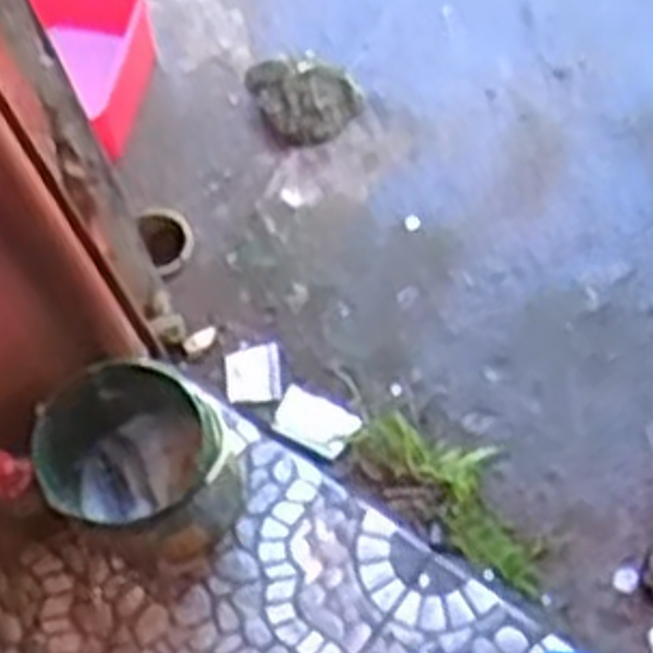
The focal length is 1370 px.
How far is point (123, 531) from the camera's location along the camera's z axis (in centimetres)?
145.2

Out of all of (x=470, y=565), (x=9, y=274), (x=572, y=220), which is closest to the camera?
(x=9, y=274)

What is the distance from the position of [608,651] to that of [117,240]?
677 mm

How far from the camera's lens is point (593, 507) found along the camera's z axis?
1492 mm

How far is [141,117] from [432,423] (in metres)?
0.553

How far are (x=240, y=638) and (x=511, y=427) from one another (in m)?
0.382

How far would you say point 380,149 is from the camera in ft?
5.625

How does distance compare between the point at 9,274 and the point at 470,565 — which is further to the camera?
the point at 470,565

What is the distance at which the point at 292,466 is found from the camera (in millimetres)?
1512

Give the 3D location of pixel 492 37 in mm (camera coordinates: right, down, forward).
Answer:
(219, -381, 1789)

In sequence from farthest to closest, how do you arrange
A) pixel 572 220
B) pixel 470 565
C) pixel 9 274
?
pixel 572 220, pixel 470 565, pixel 9 274

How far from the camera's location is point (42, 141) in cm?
121.8

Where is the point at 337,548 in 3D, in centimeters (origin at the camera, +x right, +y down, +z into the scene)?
(1.2, 23.8, 146.9)

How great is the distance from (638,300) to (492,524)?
332 mm

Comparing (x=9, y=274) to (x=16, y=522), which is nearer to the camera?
(x=9, y=274)

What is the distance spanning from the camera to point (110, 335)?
4.692ft

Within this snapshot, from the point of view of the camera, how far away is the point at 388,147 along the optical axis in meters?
1.714

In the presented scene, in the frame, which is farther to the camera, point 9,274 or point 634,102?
point 634,102

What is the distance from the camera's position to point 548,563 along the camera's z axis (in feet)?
4.871

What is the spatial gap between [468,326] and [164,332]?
0.356m

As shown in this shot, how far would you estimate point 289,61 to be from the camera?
169.0cm

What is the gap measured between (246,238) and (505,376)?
366mm

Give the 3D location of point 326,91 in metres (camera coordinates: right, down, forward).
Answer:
(0.000, -0.297, 1.729)
